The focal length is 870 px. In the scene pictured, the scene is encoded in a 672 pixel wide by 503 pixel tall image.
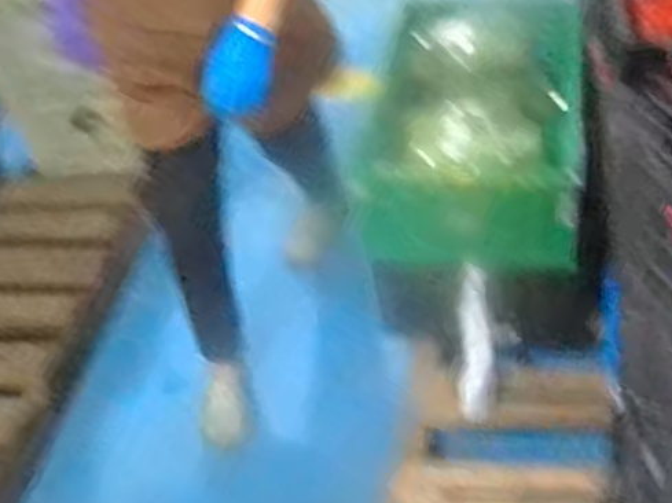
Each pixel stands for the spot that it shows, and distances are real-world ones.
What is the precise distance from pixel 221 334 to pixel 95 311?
27.4 centimetres

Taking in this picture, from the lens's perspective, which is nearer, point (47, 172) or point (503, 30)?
point (503, 30)

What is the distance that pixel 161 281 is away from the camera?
75.33 inches

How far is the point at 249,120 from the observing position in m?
1.750

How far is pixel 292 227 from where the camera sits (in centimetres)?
186.3

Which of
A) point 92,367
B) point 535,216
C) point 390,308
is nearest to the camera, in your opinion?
point 535,216

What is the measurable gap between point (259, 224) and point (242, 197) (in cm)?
7.0

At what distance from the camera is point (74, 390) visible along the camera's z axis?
6.104 ft

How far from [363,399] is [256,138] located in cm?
56.0

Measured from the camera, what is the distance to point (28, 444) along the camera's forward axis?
171.5cm

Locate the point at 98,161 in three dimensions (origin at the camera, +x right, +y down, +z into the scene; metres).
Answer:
(-0.560, -0.219, 2.154)

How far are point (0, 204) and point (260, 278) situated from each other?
65.2 cm

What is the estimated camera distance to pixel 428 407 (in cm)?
161.9

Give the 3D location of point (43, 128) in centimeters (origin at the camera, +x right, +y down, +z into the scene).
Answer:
(-66.5, -28.7, 208.3)

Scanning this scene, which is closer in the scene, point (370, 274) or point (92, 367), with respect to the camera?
point (370, 274)

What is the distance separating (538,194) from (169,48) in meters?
0.636

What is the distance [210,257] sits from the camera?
1.853 meters

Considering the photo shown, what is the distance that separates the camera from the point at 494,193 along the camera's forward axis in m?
1.447

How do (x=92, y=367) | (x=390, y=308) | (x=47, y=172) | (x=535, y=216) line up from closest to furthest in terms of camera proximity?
(x=535, y=216), (x=390, y=308), (x=92, y=367), (x=47, y=172)

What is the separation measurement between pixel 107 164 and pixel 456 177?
1026 millimetres

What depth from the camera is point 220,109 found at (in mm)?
1286

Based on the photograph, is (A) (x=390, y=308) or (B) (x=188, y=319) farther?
(B) (x=188, y=319)

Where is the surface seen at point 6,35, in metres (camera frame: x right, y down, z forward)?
(-0.717, -0.479, 1.984)
